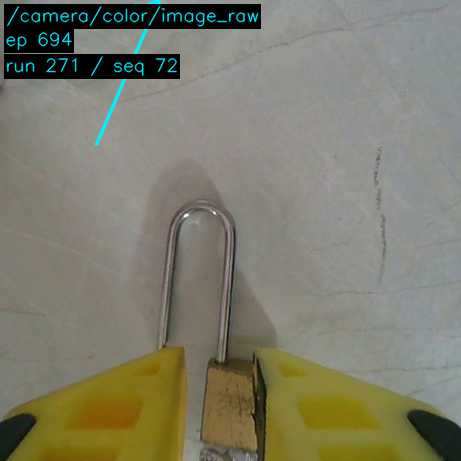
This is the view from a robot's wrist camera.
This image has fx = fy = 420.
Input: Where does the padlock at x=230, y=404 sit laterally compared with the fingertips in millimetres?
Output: right 4 millimetres
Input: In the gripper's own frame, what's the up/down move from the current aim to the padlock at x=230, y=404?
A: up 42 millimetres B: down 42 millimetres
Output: B
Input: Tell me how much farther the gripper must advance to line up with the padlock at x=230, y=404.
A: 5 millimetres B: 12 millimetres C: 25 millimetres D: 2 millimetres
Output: C
